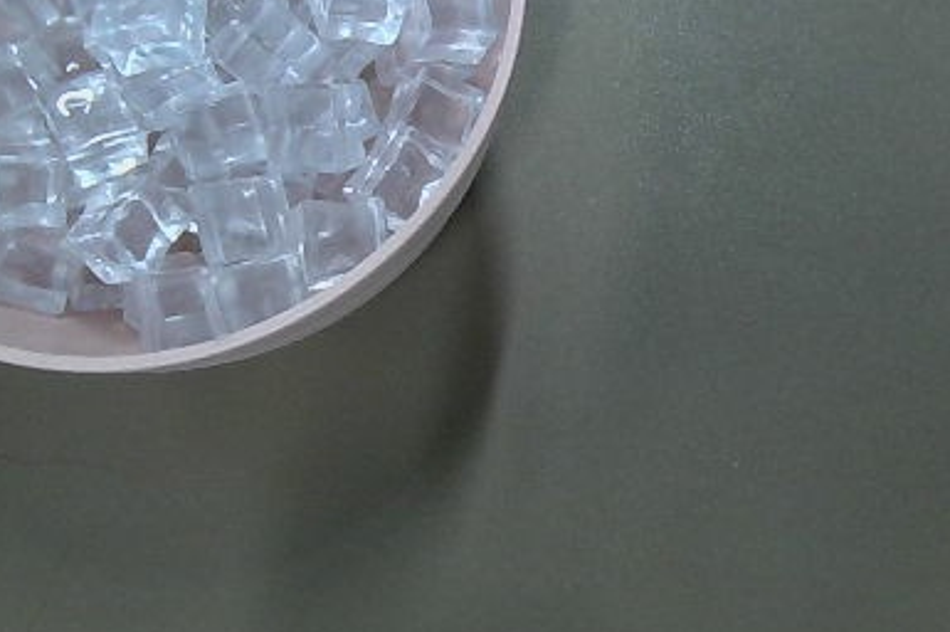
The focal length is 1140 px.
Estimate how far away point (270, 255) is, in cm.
30.5
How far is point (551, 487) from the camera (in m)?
0.352
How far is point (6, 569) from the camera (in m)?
0.354
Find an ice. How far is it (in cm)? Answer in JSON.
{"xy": [149, 20], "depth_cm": 31.1}
